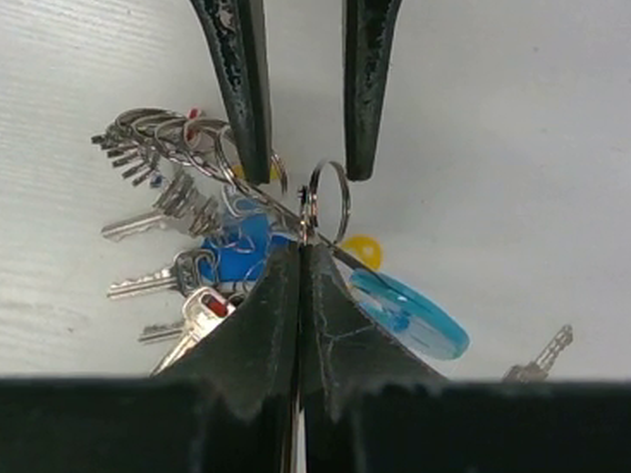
<question>Please give distance of the point at (506,331) from the point at (508,92).
[A] 12.4 centimeters
[B] 23.1 centimeters
[C] 80.0 centimeters
[D] 43.0 centimeters</question>
<answer>[A] 12.4 centimeters</answer>
<question>What's the distance between the point at (447,291) and the point at (609,153)?
[A] 11.7 centimeters
[B] 17.1 centimeters</question>
<answer>[A] 11.7 centimeters</answer>
<question>Give an estimate of the distance between the point at (496,45) and the point at (4,176).
[A] 24.9 centimeters
[B] 12.4 centimeters
[C] 100.6 centimeters
[D] 50.1 centimeters</question>
<answer>[A] 24.9 centimeters</answer>
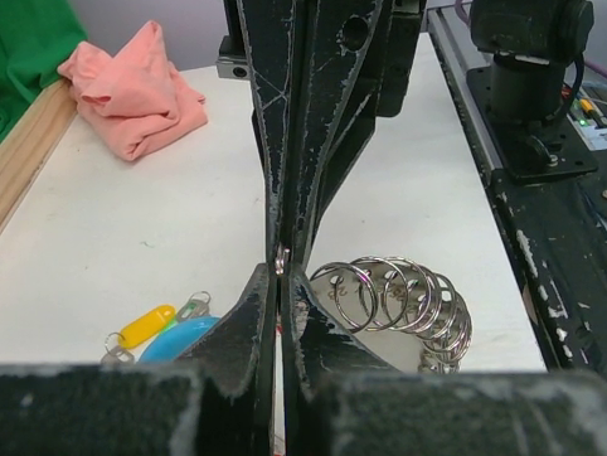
<question>Please give distance of the point at (296,93) from the point at (316,77).</question>
<answer>0.8 centimeters.</answer>
<question>What's the distance between the point at (600,175) and the point at (346,6)?
[A] 36.2 centimeters
[B] 94.3 centimeters
[C] 58.4 centimeters</question>
<answer>[A] 36.2 centimeters</answer>
<question>Give an estimate of the distance between the point at (219,87) and the point at (137,207).
[A] 24.2 centimeters
[B] 46.4 centimeters</question>
<answer>[A] 24.2 centimeters</answer>
